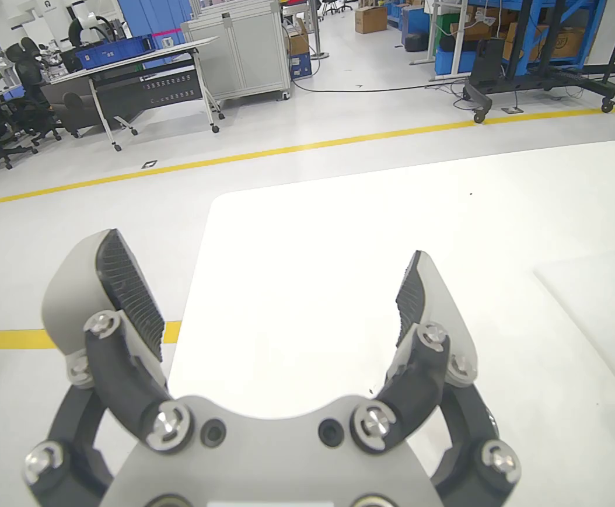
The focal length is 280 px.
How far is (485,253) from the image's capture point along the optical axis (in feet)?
1.184

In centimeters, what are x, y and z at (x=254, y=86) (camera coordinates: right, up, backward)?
(-54.9, 176.5, -279.5)

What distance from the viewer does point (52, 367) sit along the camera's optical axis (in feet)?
3.500

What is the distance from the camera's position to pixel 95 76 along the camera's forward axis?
2386 mm

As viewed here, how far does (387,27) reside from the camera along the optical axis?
4349 mm

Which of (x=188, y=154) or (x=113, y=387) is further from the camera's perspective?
(x=188, y=154)

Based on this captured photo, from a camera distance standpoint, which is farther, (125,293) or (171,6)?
(171,6)

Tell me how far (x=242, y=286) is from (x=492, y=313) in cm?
28.6

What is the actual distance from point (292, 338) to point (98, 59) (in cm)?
326.6

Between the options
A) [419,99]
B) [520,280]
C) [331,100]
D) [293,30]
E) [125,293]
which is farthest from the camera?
[293,30]

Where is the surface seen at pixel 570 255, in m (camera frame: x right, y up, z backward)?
(0.315, -0.002, -0.345)

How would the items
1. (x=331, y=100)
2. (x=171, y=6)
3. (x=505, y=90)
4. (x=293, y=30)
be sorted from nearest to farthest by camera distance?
1. (x=505, y=90)
2. (x=331, y=100)
3. (x=293, y=30)
4. (x=171, y=6)

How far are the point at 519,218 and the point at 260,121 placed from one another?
2545 mm

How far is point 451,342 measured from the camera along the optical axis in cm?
9.3

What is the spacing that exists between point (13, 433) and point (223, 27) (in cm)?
322.0

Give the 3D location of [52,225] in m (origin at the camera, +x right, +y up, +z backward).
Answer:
(-1.891, 0.202, -1.823)

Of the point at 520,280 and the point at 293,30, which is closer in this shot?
the point at 520,280

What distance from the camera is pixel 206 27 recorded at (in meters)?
2.392

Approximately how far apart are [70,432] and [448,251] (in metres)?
0.391

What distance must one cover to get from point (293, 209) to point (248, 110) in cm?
277.7

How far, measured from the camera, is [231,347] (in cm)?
31.0

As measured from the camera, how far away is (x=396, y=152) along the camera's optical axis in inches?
72.65

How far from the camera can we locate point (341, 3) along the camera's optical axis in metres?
5.322
